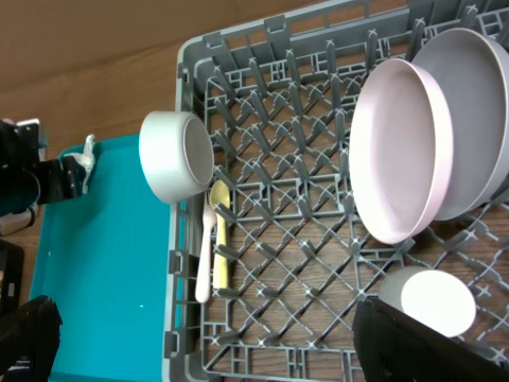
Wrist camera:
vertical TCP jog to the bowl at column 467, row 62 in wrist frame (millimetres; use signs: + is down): -47
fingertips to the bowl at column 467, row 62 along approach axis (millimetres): 265
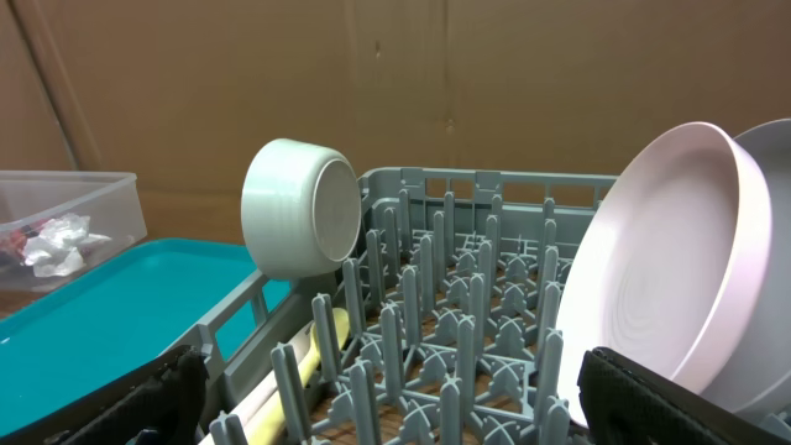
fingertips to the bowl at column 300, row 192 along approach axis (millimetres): 191
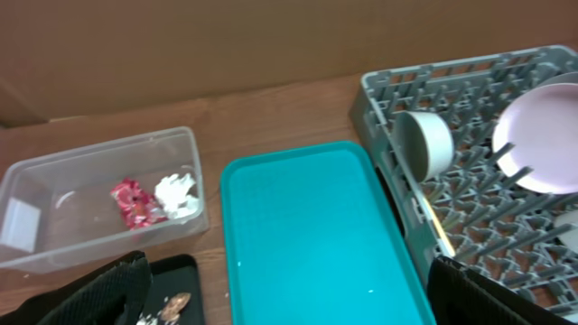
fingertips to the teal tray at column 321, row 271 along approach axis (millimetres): 294
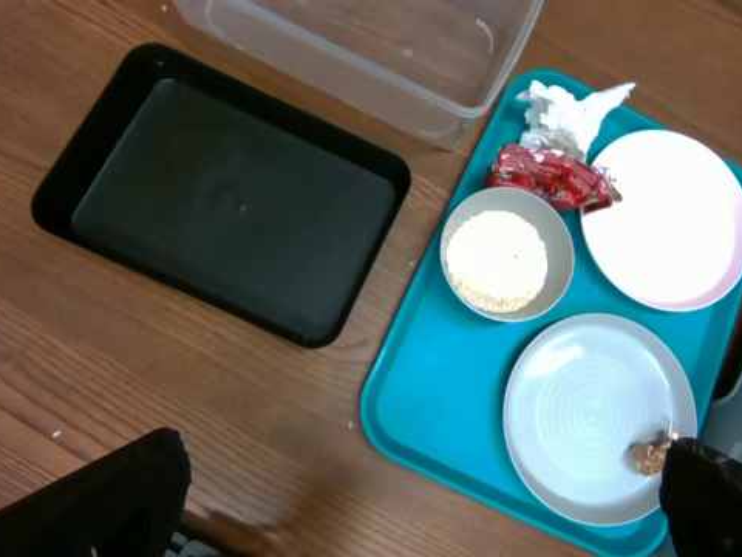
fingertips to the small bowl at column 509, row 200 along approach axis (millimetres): 374
